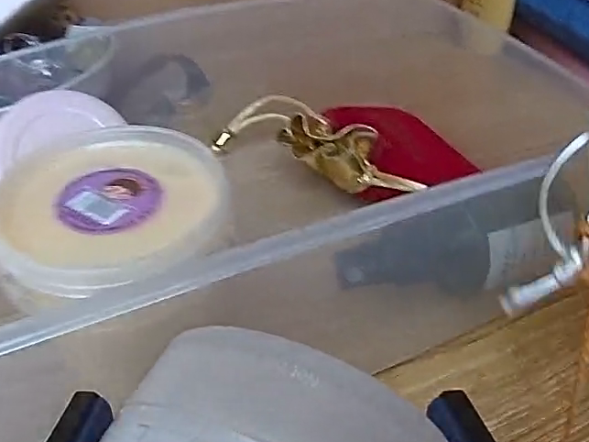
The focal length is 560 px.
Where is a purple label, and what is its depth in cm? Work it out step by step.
Position in the image: (110, 199)
Endpoints: (56, 209), (162, 192)
Apparent size = √((162 - 56)² + (209 - 192)²) = 107 px
True size ≈ 2.9 cm
Depth = focal length × true size / apparent size = 560 × 2.9 / 107 = 15.2 cm
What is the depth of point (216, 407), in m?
0.079
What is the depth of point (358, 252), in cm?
12.9
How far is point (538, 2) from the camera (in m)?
0.332
